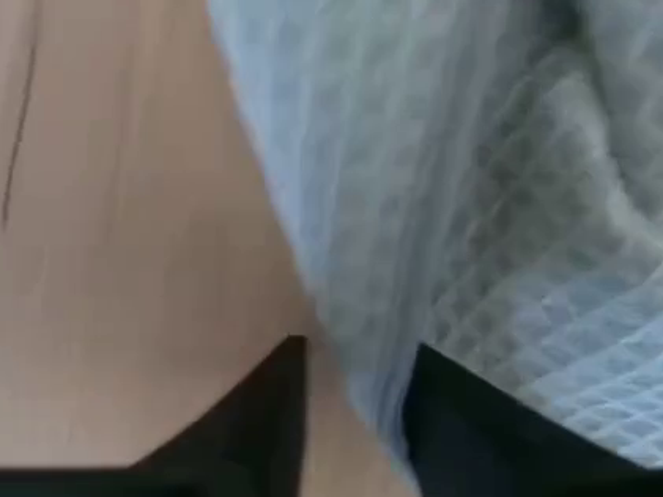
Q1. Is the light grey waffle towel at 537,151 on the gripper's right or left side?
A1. Should be right.

